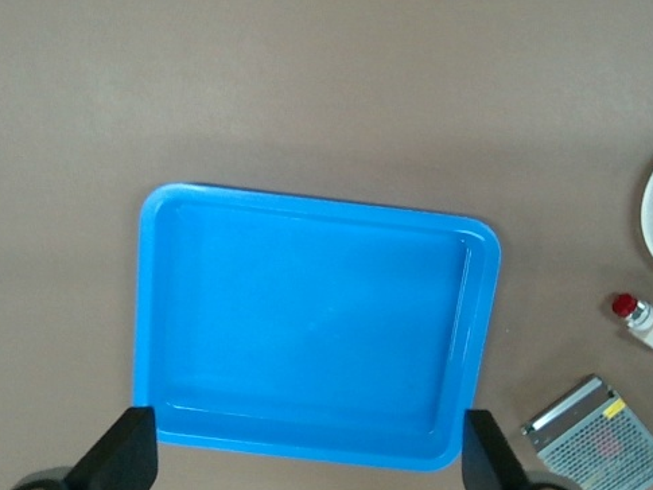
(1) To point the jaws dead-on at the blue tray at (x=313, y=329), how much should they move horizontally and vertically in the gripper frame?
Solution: 2.0 cm left, 5.8 cm down
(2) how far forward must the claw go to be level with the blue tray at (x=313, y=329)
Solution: 35.9 cm
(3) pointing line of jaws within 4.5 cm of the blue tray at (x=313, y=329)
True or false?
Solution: False
